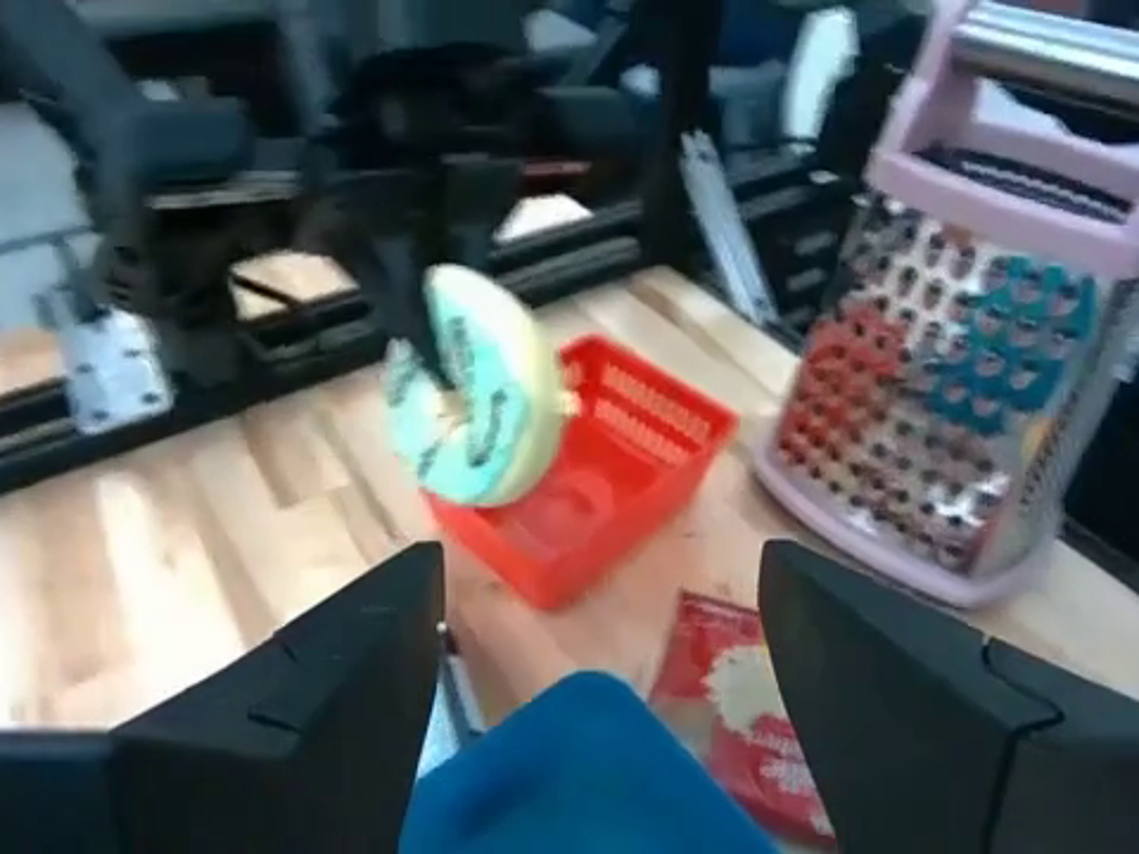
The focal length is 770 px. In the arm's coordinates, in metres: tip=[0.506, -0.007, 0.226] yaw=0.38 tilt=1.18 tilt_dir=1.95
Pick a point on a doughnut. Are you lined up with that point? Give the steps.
Doughnut: pixel (473, 390)
Where the gripper would land if lowered straight down: below the image
Offset right in the image ≈ -0.033 m
Offset up in the image ≈ 0.131 m
Image right, in the arm's axes = (cos(yaw), sin(yaw)) = (cos(0.38), sin(0.38)) = (0.929, 0.371)
Image up, in the arm's axes = (-sin(yaw), cos(yaw)) = (-0.371, 0.929)
Move = offset right * image right + offset up * image up = -0.033 * (0.929, 0.371) + 0.131 * (-0.371, 0.929) = (-0.079, 0.109) m
Target = tip + move = (0.506, -0.007) + (-0.079, 0.109) = (0.427, 0.102) m
Length of the move = sqrt((-0.079)^2 + 0.109^2) = 0.135 m
Lined up (within 0.02 m)? 0.135 >= 0.02, so no
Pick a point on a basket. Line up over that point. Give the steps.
Basket: pixel (589, 463)
Where the gripper would land if lowered straight down: below the image
Offset right in the image ≈ 0.018 m
Offset up in the image ≈ 0.261 m
Image right, in the arm's axes = (cos(yaw), sin(yaw)) = (cos(0.38), sin(0.38)) = (0.929, 0.371)
Image up, in the arm's axes = (-sin(yaw), cos(yaw)) = (-0.371, 0.929)
Move = offset right * image right + offset up * image up = 0.018 * (0.929, 0.371) + 0.261 * (-0.371, 0.929) = (-0.080, 0.249) m
Target = tip + move = (0.506, -0.007) + (-0.080, 0.249) = (0.426, 0.242) m
Length of the move = sqrt((-0.080)^2 + 0.249^2) = 0.262 m
Already lined up (within 0.02 m)? 0.262 >= 0.02, so no
